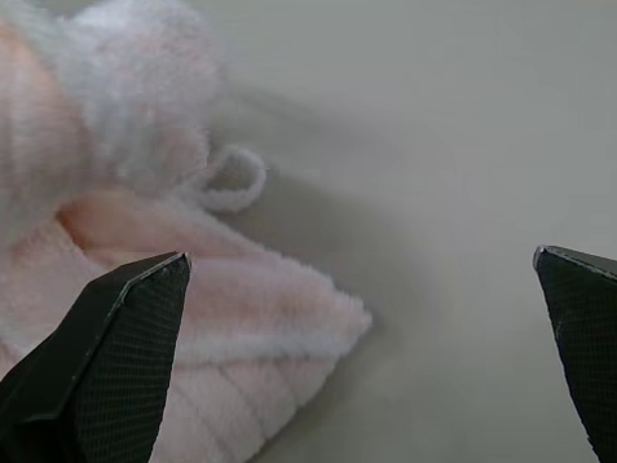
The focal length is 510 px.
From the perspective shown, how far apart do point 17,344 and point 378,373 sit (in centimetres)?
10.6

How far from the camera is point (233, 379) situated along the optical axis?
15.7cm

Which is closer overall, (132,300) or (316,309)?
(132,300)

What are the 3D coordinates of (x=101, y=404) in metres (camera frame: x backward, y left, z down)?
(-0.065, 0.027, 0.022)

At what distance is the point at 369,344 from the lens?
16.9cm

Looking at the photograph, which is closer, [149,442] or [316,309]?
[149,442]

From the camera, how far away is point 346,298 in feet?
0.58

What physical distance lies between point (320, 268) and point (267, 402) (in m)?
0.05

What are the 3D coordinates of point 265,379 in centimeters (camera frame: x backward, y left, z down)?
(-15.9, 1.3, 4.6)

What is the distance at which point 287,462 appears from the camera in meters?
0.15

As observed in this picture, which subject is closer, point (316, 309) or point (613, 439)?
point (613, 439)

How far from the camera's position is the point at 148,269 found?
87 mm

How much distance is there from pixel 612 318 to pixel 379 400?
9.2 cm

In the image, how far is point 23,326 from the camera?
0.464 ft

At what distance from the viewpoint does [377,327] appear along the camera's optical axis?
173 millimetres

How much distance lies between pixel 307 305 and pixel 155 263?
86 mm

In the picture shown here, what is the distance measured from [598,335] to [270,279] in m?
0.11

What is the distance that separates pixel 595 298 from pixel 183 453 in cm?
11.5

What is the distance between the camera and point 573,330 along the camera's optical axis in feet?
0.29

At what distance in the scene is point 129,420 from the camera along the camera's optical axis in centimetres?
7.3

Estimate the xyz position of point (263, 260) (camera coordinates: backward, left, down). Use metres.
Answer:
(-0.182, 0.016, 0.010)
